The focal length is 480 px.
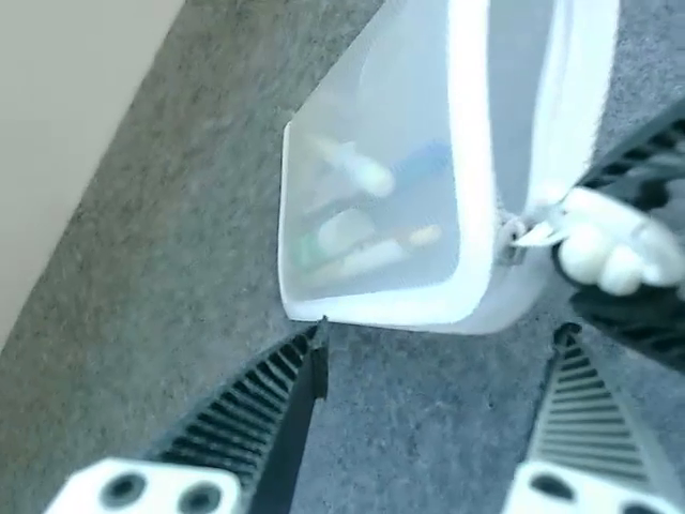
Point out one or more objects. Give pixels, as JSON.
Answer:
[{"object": "stationery", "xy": [364, 229]}]

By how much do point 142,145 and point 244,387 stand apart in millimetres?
362

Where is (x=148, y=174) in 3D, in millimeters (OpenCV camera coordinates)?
(-158, -68, 400)

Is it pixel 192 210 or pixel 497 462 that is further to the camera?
pixel 192 210

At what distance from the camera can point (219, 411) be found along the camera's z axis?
0.306ft

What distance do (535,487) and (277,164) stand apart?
29.0 centimetres

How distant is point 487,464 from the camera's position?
0.790 ft

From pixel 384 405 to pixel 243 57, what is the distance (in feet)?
0.893

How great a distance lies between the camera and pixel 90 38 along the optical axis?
14.62 inches

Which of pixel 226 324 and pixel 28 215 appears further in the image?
pixel 28 215

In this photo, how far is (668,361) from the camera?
0.098m

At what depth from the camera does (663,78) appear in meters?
0.229

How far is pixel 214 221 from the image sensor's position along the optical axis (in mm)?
358

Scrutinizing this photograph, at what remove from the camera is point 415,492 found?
257mm

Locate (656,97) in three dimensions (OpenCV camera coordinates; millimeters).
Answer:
(150, -75, 229)

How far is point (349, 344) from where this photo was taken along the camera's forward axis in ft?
0.941

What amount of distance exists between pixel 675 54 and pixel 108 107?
1.311 ft
